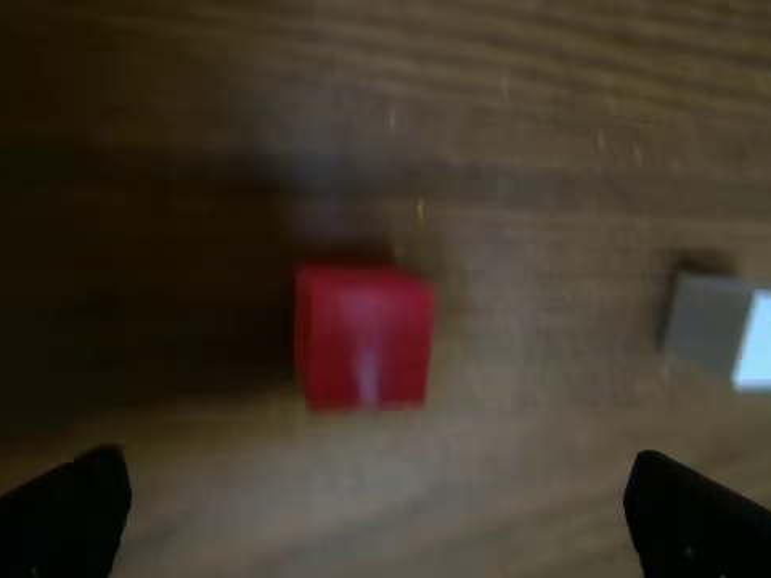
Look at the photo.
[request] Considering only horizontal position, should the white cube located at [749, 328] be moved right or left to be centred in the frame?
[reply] Left
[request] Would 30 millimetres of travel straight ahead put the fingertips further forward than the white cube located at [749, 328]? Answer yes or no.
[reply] No
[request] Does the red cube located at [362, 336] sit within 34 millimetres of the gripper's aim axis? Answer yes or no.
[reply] Yes
